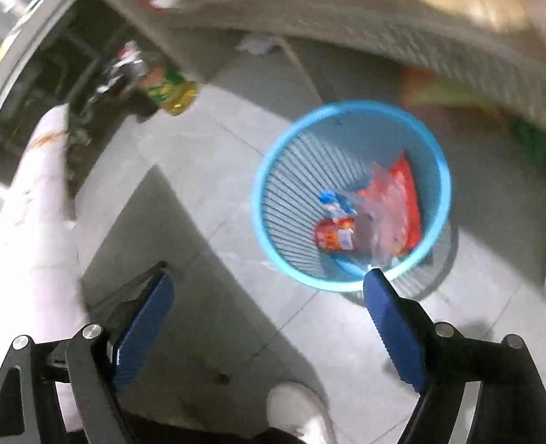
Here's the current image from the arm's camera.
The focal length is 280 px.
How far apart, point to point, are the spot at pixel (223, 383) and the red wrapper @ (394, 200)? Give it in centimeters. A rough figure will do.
51 cm.

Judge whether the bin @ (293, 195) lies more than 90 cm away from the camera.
No.

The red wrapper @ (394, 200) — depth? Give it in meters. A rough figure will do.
0.38 m.

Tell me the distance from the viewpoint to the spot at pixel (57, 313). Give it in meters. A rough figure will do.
0.17 m.

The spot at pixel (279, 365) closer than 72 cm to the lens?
Yes.

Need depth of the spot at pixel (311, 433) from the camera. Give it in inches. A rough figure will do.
15 in.

